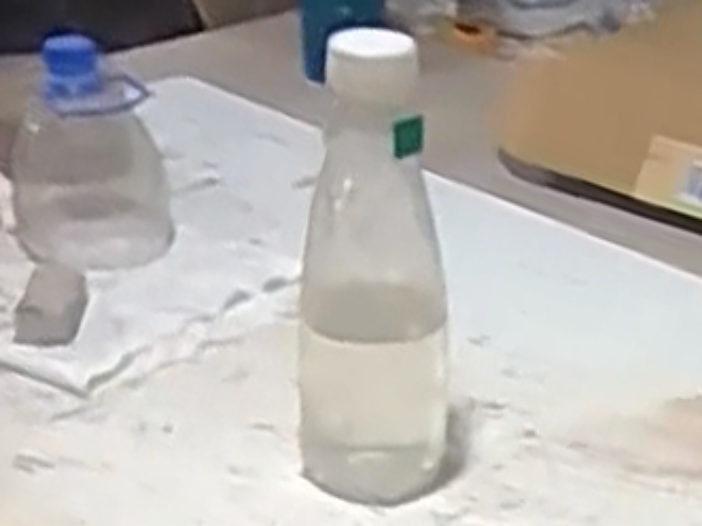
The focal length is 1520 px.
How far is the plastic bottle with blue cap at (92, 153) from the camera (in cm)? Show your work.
Edge pixels: (77, 34), (98, 270)
Real size: about 15.5 cm
Size in the image = sqrt((98 - 77)^2 + (270 - 34)^2) = 237 px
Depth = focal length * real size / size in the image = 1520 * 15.5 / 237 = 99.4 cm
